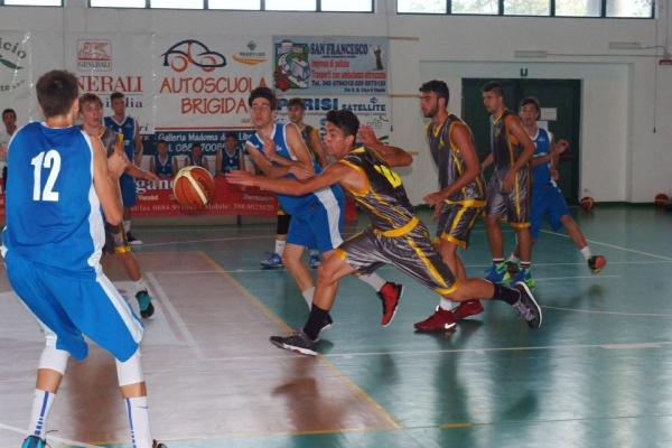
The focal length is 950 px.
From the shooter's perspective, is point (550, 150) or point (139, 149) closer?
point (550, 150)

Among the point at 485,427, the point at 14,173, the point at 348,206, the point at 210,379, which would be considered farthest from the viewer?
the point at 348,206

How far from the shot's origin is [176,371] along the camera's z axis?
6.58 metres

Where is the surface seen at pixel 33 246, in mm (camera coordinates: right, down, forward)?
(-1397, 106, 4371)

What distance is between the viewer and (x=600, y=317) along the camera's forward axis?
28.1 feet

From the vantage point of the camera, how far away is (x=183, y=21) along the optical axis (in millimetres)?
19688

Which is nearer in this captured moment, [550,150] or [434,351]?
[434,351]

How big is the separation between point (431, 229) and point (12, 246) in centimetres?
1257

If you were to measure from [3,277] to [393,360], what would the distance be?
5929 mm

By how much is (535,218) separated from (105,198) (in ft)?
25.0

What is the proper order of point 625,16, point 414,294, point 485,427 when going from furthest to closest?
point 625,16, point 414,294, point 485,427

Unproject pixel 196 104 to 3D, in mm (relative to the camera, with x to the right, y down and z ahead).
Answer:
(-2920, -2498, 19859)

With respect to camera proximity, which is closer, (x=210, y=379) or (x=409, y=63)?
(x=210, y=379)

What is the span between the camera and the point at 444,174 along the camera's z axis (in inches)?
327

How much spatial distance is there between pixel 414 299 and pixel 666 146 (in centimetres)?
1461

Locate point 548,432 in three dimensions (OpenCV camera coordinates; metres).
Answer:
(1.15, 1.14, 5.15)

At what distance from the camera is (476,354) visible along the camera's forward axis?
23.2 ft

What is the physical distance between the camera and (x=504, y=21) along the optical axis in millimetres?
21000

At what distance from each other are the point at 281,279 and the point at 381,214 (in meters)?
4.24

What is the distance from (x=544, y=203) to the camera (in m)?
11.3

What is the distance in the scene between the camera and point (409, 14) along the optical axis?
20578 millimetres

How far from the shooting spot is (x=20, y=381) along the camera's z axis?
629 cm

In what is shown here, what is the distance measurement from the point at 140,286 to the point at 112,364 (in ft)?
6.03
